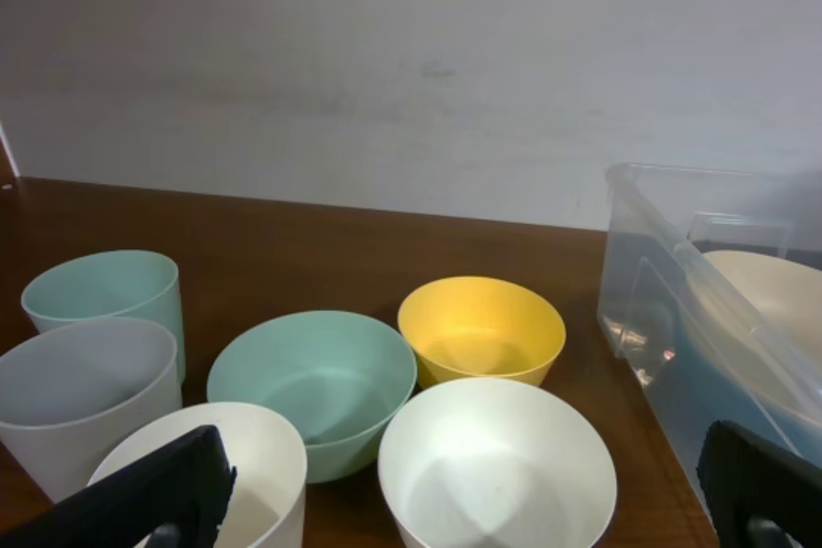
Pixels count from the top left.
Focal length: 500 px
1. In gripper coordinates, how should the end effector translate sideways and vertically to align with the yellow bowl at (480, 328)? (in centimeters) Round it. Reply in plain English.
To center the yellow bowl at (480, 328) on the tool axis, the gripper moves 1 centimeter right and 15 centimeters down.
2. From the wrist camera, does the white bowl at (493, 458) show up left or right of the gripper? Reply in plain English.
Aligning the TCP with the white bowl at (493, 458) requires a shift to the right.
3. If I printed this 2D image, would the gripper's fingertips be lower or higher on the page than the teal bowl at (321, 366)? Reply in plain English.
In the 2D image, the gripper's fingertips appear lower than the teal bowl at (321, 366).
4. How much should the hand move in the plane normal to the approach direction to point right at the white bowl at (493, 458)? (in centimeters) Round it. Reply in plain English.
The sideways and vertical offset from the gripper's axis to the white bowl at (493, 458) is 1 centimeter right and 16 centimeters down.
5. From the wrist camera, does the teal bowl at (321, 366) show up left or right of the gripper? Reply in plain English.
Aligning the TCP with the teal bowl at (321, 366) requires a shift to the left.
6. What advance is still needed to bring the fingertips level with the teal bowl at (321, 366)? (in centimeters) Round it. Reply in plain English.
The forward offset of the teal bowl at (321, 366) from the gripper's fingertips along the approach axis is 21 centimeters.
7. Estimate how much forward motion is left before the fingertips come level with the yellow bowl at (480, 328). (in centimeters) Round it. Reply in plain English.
The axial distance from the jaws to the yellow bowl at (480, 328) is 28 centimeters.
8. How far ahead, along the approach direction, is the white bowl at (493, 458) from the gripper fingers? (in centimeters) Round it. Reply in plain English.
Along the gripper's pointing direction, the white bowl at (493, 458) lies ahead of the fingertips by 15 centimeters.
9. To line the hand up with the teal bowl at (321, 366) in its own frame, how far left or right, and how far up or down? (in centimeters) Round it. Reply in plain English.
Aligning the claw with the teal bowl at (321, 366) in the gripper frame takes 10 centimeters left and 14 centimeters down.
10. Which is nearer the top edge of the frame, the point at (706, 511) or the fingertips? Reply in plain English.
The fingertips are closer to the top edge than the point at (706, 511).
